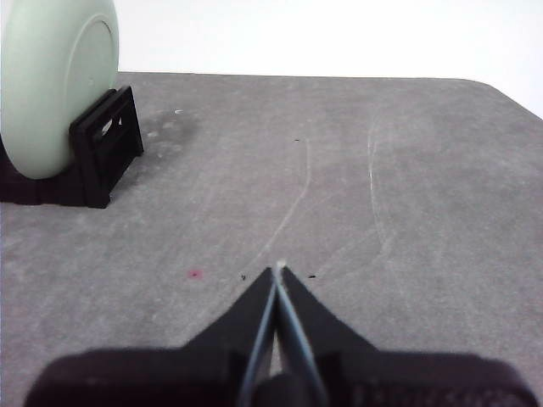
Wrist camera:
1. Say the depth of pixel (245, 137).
48.6 cm.
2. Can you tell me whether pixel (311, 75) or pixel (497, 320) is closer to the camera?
Pixel (497, 320).
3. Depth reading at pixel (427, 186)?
39.9 cm.
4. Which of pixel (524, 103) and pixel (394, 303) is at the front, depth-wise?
Pixel (394, 303).
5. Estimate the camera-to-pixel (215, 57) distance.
68.7 cm.
